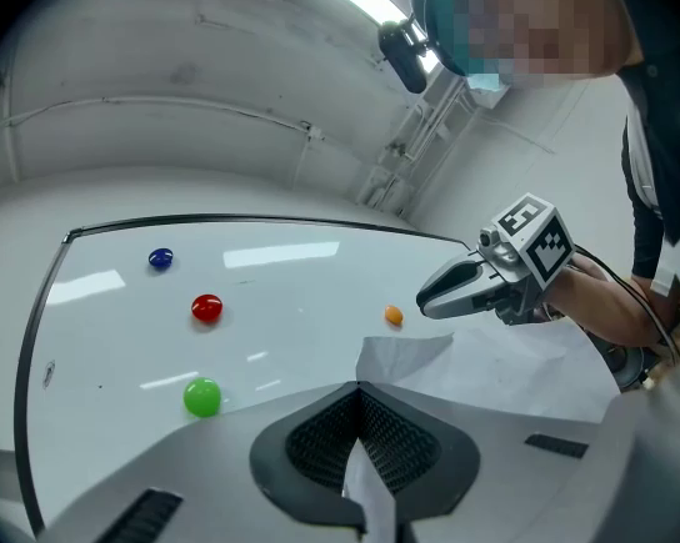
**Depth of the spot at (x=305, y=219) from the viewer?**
The depth is 0.36 metres.

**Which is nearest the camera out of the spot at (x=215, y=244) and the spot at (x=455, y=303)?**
The spot at (x=455, y=303) is in front.

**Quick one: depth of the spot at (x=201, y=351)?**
I'd estimate 0.14 metres.

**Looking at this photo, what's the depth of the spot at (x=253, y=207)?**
About 1.09 metres from the camera.

